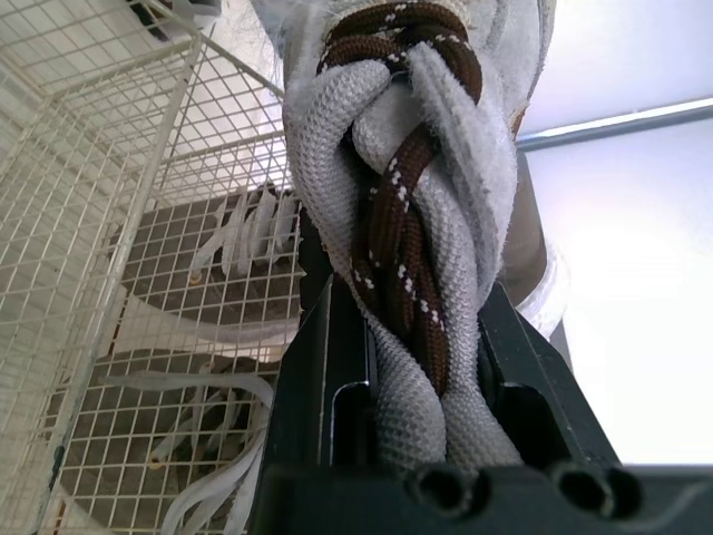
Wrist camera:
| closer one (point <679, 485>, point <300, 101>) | point <679, 485> |
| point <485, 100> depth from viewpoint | 7 centimeters |
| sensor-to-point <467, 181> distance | 6 centimeters |
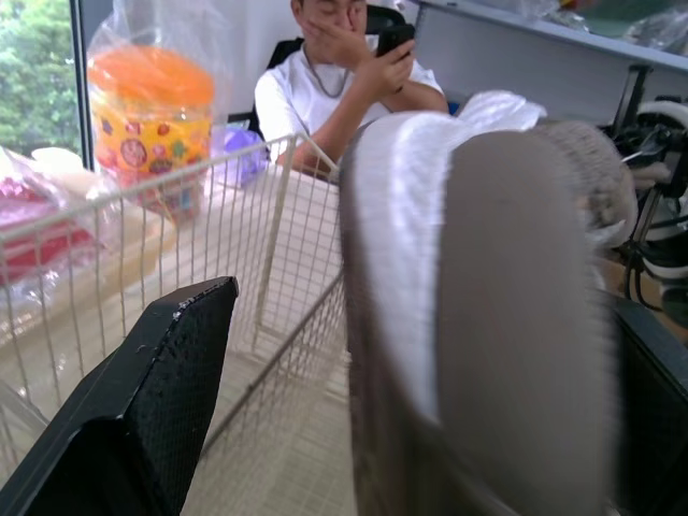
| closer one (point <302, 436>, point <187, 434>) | point <187, 434> |
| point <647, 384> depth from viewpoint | 6 centimeters |
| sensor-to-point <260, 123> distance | 96 centimeters |
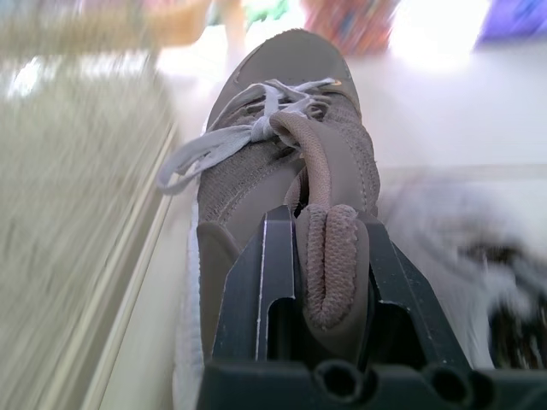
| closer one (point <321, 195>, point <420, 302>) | point <420, 302> |
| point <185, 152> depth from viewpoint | 13 centimeters |
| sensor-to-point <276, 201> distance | 10 centimeters |
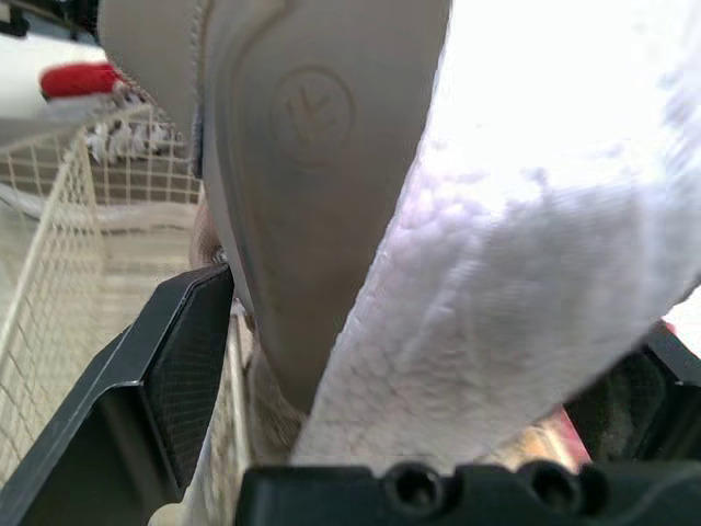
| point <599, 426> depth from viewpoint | 8 centimeters |
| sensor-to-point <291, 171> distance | 7 centimeters |
